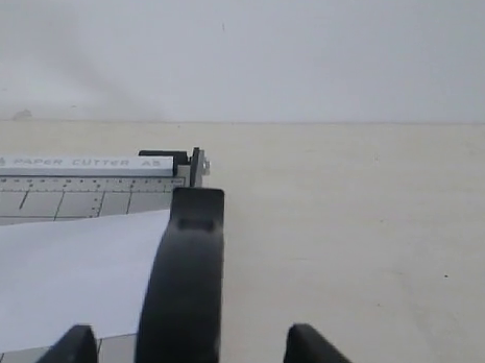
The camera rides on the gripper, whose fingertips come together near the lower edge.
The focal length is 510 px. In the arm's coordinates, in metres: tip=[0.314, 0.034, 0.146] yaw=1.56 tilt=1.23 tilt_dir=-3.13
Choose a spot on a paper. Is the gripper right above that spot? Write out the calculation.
Paper: at (44, 279)
Going straight down, the gripper lands at: (191, 360)
Error right in the picture ≈ -0.097 m
Error up in the picture ≈ 0.151 m
Picture right, in the arm's axes = (cos(yaw), sin(yaw)) = (cos(1.56), sin(1.56)) = (0.011, 1.000)
Picture up, in the arm's axes = (-sin(yaw), cos(yaw)) = (-1.000, 0.011)
Move = error right * picture right + error up * picture up = -0.097 * (0.011, 1.000) + 0.151 * (-1.000, 0.011) = (-0.152, -0.095) m
New position = tip + move = (0.314, 0.034) + (-0.152, -0.095) = (0.162, -0.061) m
Distance to move = sqrt((-0.152)^2 + (-0.095)^2) = 0.179 m
Lined up (within 0.02 m)? 0.179 >= 0.02, so no
